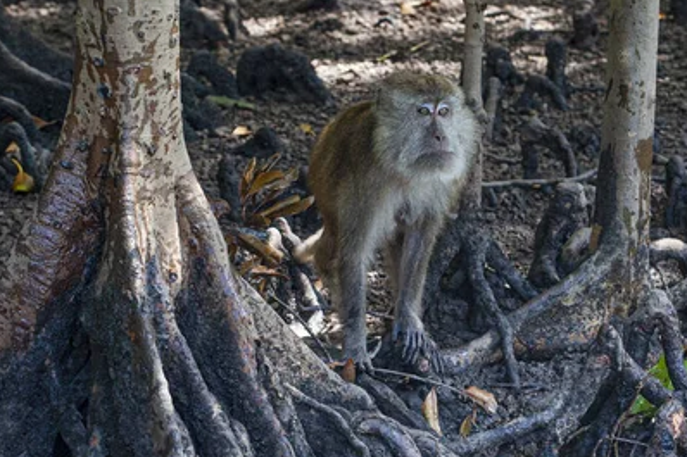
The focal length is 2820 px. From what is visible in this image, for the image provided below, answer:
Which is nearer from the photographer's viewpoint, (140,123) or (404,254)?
(140,123)

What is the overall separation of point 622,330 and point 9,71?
6110 mm

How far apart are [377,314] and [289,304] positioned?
18.6 inches

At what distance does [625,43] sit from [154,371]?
357cm

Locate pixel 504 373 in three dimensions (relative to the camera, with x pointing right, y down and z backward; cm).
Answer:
(67, 60, -1176)

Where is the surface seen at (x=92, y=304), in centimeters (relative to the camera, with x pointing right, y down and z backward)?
(-81, 24, -902)

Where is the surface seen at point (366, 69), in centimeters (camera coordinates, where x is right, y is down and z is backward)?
(15, -104, -1854)

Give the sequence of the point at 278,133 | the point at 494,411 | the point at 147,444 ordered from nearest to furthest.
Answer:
the point at 147,444
the point at 494,411
the point at 278,133

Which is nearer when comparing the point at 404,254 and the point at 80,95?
the point at 80,95

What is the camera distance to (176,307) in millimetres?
9082

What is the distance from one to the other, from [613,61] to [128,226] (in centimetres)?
347

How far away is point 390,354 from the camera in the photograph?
11657 mm

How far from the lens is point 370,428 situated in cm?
949

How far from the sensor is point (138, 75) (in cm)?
866

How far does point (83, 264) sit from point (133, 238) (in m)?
0.41

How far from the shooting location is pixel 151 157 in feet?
28.9

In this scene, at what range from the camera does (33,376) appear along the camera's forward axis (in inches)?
361

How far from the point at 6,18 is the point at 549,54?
3.35 m

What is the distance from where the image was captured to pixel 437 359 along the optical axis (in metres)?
11.3

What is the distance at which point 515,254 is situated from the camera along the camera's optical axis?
13855mm

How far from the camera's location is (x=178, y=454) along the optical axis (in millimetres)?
8469

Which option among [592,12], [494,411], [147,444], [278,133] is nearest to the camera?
[147,444]

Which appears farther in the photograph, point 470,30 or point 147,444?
point 470,30
